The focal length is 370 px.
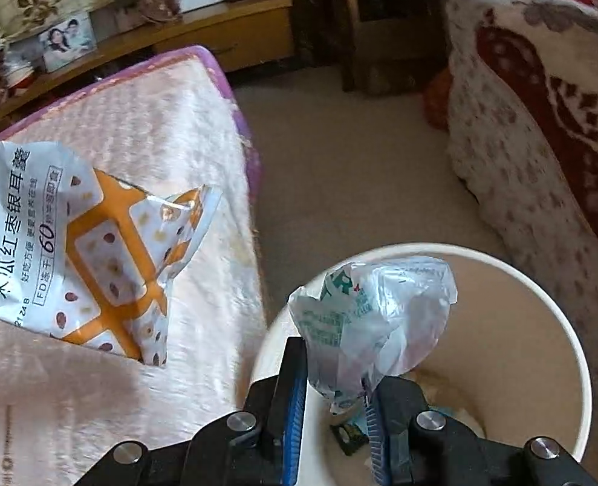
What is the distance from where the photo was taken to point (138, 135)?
0.403m

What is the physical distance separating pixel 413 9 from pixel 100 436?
4.959ft

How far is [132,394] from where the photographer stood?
179mm

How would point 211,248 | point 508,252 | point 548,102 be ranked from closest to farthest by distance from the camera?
point 211,248 < point 548,102 < point 508,252

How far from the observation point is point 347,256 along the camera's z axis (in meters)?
0.822

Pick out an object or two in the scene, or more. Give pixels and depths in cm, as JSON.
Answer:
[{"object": "bin", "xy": [574, 407], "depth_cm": 20.3}, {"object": "bed", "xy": [93, 407], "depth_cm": 17.6}, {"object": "orange-and-white snack packet", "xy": [80, 249], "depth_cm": 12.7}, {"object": "crumpled plastic wrapper", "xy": [371, 311], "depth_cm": 9.5}]

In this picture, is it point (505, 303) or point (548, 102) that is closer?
point (505, 303)

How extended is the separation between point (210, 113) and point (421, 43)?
99.9 centimetres

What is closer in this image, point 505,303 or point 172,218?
point 172,218

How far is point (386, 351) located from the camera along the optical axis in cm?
9.2

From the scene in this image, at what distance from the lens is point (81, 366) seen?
19.6cm

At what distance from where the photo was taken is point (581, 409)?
0.193 m

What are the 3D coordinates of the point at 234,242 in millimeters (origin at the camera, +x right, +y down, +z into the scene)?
(-80, -1, 464)

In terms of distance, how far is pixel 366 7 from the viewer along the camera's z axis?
114.5 cm

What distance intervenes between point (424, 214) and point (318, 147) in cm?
42.8

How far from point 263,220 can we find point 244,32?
31.66 inches

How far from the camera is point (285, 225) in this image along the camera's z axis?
914 millimetres

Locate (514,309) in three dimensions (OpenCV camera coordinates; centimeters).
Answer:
(19.0, 5.8, 28.7)
